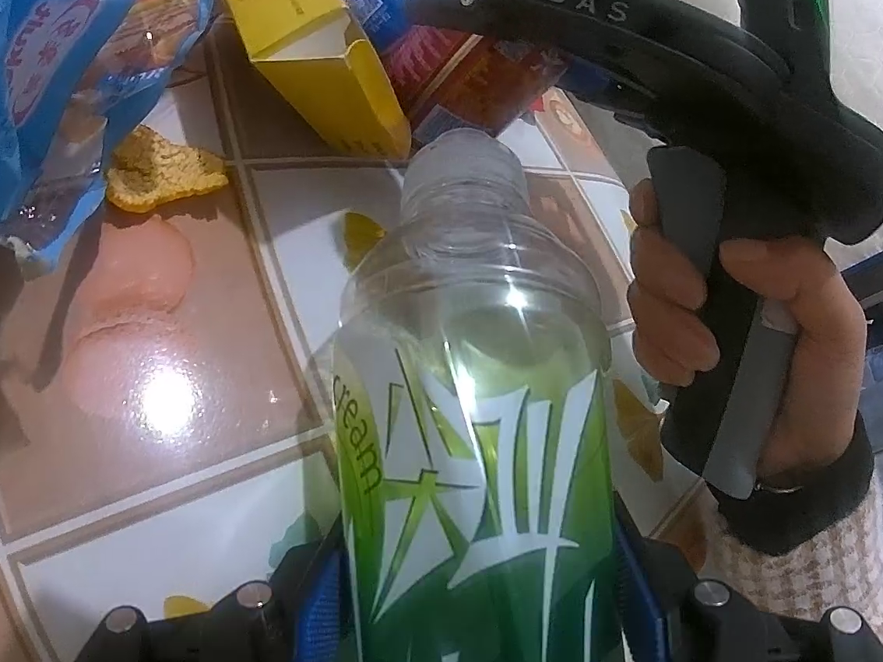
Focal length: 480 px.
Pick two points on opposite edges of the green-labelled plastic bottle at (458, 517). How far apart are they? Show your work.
Real span ~ 6.1 cm
Edges: (344, 522), (612, 512)
Apparent span = sqrt((612 - 344)**2 + (522 - 512)**2) = 268 px
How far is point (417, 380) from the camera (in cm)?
10.1
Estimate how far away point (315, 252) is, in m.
0.221
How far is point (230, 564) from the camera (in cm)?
15.6
